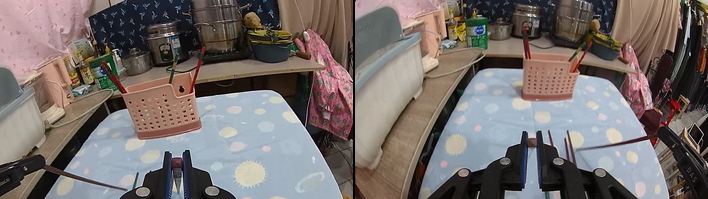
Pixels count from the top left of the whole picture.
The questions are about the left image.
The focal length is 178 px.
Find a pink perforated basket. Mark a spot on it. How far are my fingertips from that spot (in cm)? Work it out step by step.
Where the fingertips would meet: at (179, 162), depth ≈ 12.9 cm
Pink perforated basket: at (162, 110), depth ≈ 45.8 cm
Forward = object depth - fingertip depth = 45.8 - 12.9 = 32.9 cm
Right of the fingertips ≈ -4.0 cm
Down from the fingertips ≈ -4.5 cm
Straight-line distance = √(forward² + right² + down²) = √(32.9² + (-4.0)² + (-4.5)²) = 33.4 cm
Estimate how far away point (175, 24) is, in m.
0.965
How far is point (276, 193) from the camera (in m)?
0.254
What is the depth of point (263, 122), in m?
0.435
